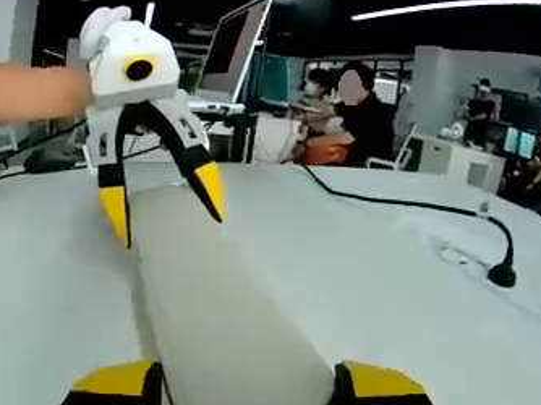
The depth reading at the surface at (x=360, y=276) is 310 millimetres.
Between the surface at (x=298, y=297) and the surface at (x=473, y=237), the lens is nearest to the surface at (x=298, y=297).
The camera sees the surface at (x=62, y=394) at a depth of 132 millimetres.
